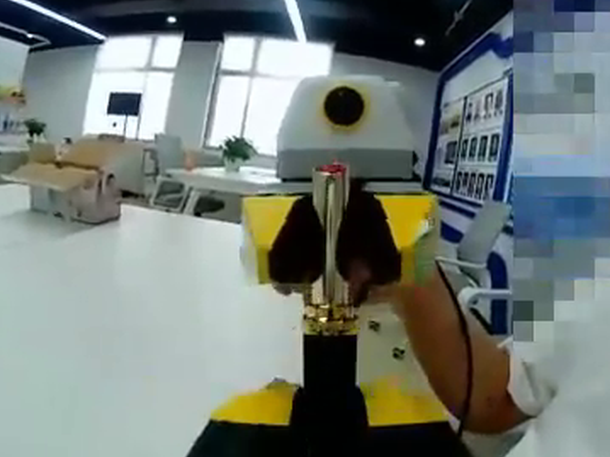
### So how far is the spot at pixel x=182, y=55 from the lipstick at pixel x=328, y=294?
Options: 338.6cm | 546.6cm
546.6cm

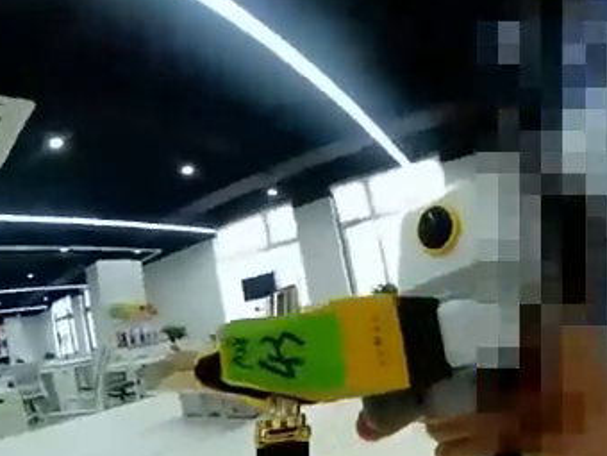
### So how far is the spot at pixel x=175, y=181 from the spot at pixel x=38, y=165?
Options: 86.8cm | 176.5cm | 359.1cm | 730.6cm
176.5cm

